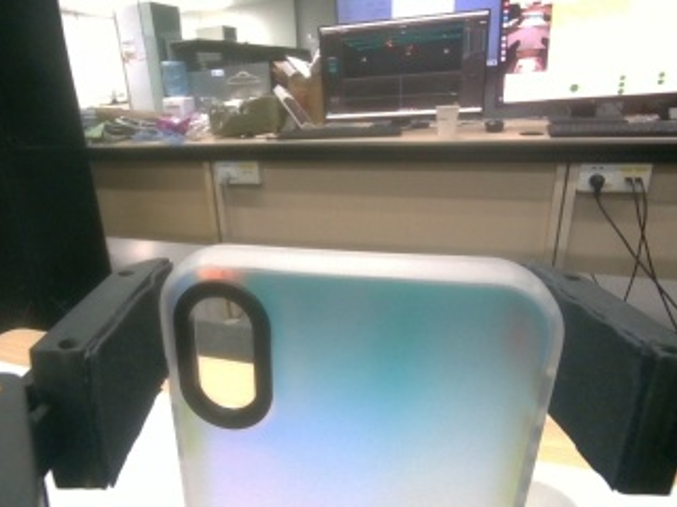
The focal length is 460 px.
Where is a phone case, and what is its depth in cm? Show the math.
Position in the image: (409, 343)
Edges: (170, 376), (553, 376)
Size in the image = 553 − 170 = 383 px
Actual size ≈ 6.3 cm
Distance = focal length × actual size ÷ size in the image = 460 × 6.3 ÷ 383 = 7.6 cm
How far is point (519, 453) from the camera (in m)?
0.078
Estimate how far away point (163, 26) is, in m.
2.174
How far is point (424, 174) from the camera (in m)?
1.521
